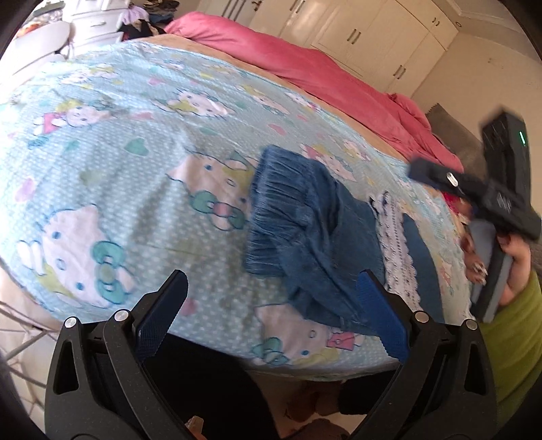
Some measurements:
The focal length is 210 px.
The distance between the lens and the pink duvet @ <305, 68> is 24 inches.
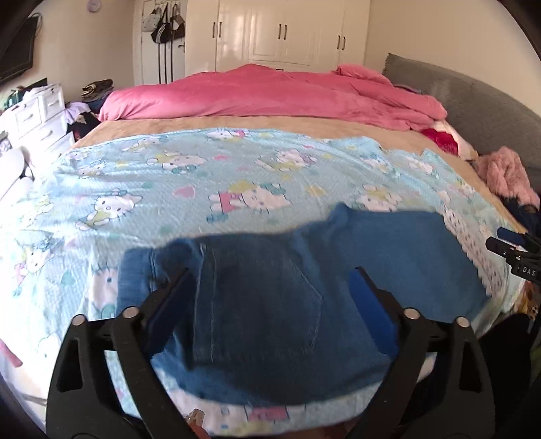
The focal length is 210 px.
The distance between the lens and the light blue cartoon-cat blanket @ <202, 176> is 14 inches.
